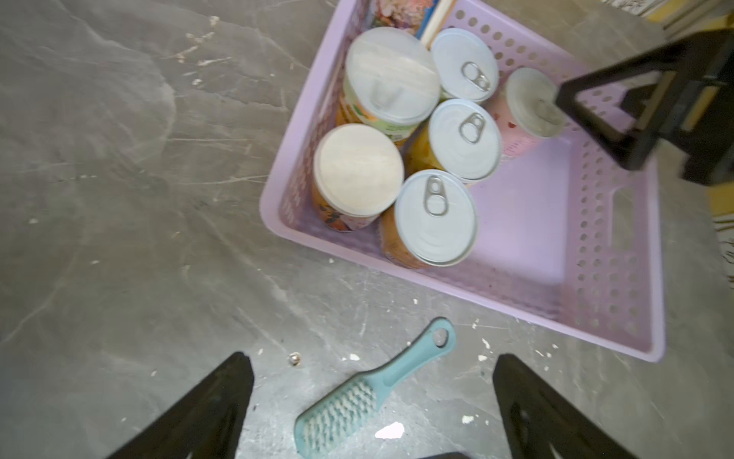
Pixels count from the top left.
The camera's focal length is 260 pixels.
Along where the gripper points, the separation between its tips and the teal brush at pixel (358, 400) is 7 centimeters.
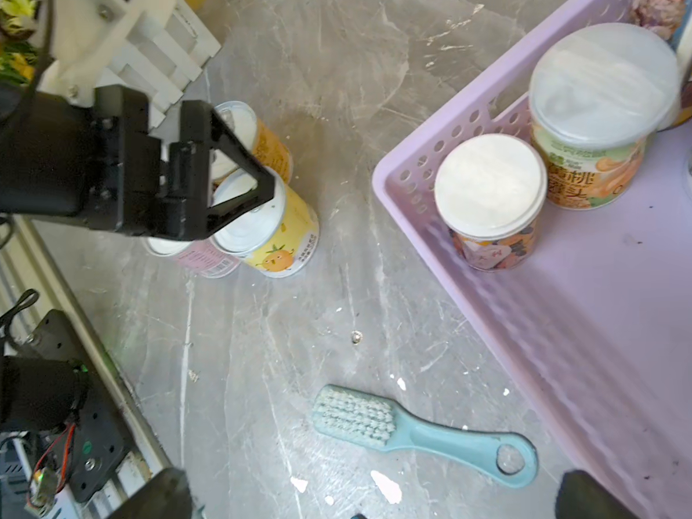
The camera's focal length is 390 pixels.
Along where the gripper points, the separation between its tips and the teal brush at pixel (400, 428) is 14 centimeters.
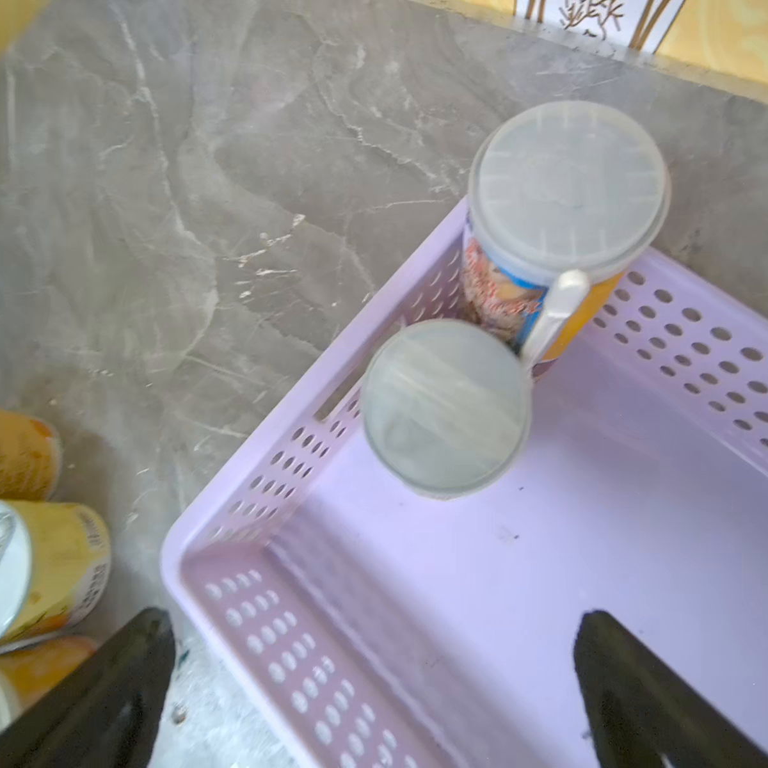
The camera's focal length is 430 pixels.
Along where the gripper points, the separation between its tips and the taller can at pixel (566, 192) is 10 centimeters.
